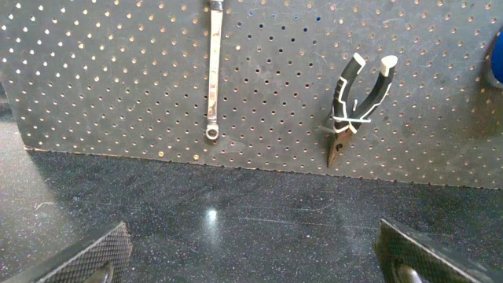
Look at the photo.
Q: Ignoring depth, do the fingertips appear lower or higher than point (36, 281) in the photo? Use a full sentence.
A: In the photo, the fingertips appear higher than point (36, 281).
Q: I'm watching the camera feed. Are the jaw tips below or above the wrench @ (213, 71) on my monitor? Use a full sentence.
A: In the image, the jaw tips are below the wrench @ (213, 71).
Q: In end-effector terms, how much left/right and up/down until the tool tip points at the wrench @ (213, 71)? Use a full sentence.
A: To center the wrench @ (213, 71) on the tool axis, the gripper moves 5.7 cm left and 1.1 cm up.
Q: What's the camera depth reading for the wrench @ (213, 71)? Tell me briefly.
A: The depth of the wrench @ (213, 71) is 31.7 cm.
